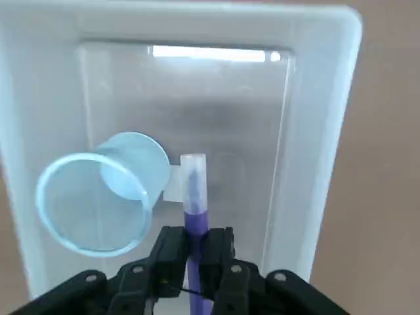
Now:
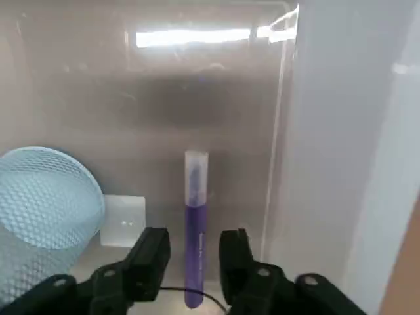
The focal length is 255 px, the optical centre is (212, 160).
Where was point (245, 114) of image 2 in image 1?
[261, 120]
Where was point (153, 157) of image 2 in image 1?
[203, 143]
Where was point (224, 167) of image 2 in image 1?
[246, 152]
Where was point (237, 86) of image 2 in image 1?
[258, 103]
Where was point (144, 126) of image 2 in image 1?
[200, 123]
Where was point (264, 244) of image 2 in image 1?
[268, 206]
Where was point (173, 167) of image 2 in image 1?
[215, 150]
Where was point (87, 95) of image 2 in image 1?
[169, 103]
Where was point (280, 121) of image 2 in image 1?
[283, 125]
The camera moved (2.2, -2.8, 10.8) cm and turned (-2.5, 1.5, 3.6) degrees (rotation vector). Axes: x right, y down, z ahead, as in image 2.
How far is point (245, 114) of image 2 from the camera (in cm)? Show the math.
Same point in image 1: (261, 120)
Lens distortion: small
Corrected for the turn = (261, 120) rotated by (2.5, -1.5, -3.6) degrees = (252, 106)
Shift in y = 106 - 114 = -8 px, too small to triangulate
Depth by eye ≈ 16.5 cm
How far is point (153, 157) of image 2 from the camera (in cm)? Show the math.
Same point in image 1: (203, 143)
Lens distortion: small
Corrected for the turn = (203, 143) rotated by (2.5, -1.5, -3.6) degrees = (195, 133)
Shift in x = 195 - 153 = 42 px
Pixels from centre = 195 - 212 = -17 px
Depth = (focal length × move right - pixels from centre × move ahead) / shift = (255 × 2.2 - (-17) × 10.8) / 42 = (561 - (-183.6)) / 42 = 744.6 / 42 = 17.7 cm
